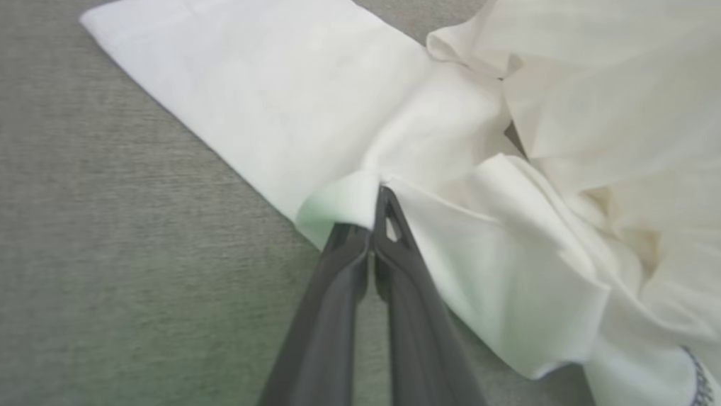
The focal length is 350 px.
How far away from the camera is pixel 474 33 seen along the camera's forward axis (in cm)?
15.8

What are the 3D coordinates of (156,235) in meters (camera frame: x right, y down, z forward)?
(-0.059, 0.009, 0.100)

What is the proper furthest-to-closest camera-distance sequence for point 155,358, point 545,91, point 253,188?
point 545,91
point 253,188
point 155,358

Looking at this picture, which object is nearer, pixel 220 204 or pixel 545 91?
pixel 220 204

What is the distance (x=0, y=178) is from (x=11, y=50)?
0.165 ft

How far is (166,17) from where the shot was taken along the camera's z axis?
5.10 inches

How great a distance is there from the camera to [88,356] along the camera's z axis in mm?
86

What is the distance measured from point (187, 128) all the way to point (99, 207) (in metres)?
0.036

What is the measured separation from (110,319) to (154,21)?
10.9 centimetres

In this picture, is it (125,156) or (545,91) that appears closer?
(125,156)

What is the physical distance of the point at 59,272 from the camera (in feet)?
0.294

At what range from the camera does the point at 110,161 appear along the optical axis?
0.103 metres

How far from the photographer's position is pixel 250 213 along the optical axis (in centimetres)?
11.1

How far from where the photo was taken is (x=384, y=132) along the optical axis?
13.0cm

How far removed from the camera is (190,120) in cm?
11.5

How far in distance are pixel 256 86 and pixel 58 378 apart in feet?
0.343

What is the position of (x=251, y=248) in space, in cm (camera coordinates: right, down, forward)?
(-3.4, 1.4, 10.7)

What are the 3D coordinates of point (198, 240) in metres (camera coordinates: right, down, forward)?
(-0.048, 0.011, 0.103)

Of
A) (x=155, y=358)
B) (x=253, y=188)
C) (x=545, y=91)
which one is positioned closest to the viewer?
(x=155, y=358)

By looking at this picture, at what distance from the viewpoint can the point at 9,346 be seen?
81 millimetres

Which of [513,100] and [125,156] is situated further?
[513,100]

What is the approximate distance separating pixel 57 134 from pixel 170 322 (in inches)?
2.70

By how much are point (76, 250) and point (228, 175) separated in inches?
1.80
